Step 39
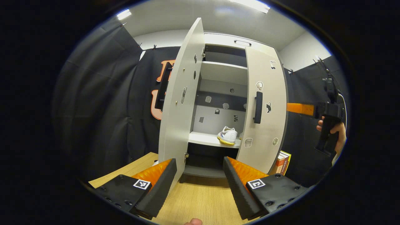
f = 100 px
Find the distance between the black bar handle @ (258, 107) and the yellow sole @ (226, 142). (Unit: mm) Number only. 216
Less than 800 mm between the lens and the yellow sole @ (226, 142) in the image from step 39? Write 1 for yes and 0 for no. 1
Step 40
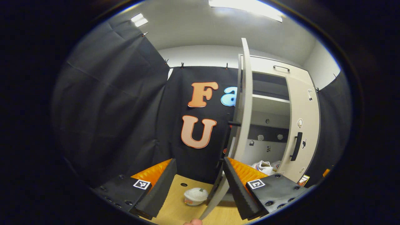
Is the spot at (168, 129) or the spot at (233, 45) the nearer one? spot at (168, 129)
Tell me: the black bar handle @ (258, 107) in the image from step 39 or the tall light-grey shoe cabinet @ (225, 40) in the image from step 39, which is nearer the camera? black bar handle
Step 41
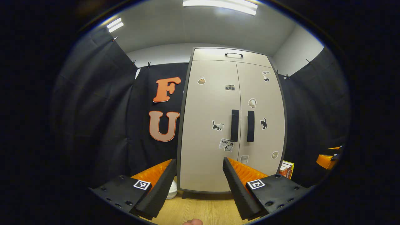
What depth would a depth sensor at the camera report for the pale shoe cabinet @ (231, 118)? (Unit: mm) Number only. 392
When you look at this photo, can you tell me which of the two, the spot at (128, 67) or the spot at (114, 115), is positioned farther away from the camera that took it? spot at (128, 67)
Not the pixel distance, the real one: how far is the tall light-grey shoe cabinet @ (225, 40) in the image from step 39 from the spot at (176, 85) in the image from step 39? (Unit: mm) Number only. 533
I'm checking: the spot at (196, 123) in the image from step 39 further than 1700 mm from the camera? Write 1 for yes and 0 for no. 0
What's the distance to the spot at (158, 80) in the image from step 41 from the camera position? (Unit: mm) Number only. 965
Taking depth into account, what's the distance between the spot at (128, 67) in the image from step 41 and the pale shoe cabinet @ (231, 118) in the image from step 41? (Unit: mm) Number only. 1120
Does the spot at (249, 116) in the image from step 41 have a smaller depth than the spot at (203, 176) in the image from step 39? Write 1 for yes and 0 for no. 1
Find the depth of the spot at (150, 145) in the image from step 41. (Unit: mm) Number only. 864
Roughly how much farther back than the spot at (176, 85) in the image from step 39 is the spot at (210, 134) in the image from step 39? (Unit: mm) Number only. 526
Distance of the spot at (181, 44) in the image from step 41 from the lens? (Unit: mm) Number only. 1643
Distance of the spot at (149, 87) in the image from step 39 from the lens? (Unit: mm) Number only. 879
